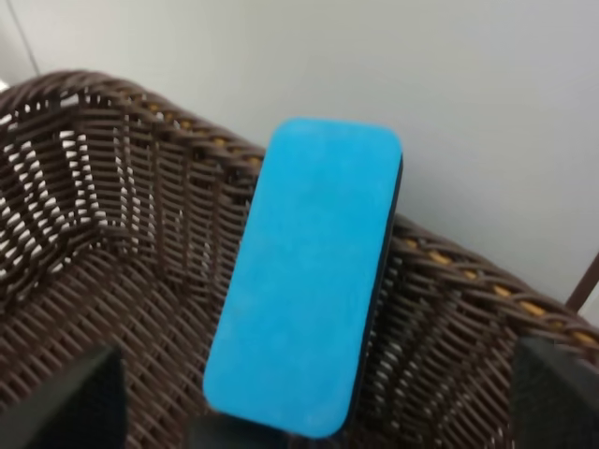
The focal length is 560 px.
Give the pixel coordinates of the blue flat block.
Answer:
[309, 271]

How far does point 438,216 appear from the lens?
0.308 meters

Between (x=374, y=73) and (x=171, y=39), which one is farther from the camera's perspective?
(x=171, y=39)

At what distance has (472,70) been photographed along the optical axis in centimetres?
25.3

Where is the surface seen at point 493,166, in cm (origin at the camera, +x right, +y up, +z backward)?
(9.4, 3.0, -27.4)

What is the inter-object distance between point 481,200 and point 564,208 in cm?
3.9

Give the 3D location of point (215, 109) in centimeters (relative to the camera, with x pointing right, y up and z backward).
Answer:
(-5.2, 7.3, -34.9)

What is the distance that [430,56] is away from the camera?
259mm

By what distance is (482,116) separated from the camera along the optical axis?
263mm

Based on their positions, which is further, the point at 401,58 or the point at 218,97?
the point at 218,97

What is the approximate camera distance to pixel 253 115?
331 mm

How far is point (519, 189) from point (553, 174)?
0.018 metres

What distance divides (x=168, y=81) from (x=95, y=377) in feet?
0.976

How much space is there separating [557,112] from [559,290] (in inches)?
3.89

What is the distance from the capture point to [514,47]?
233 mm

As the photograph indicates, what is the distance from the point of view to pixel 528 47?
23.1cm

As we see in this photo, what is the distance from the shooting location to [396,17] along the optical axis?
0.257 m
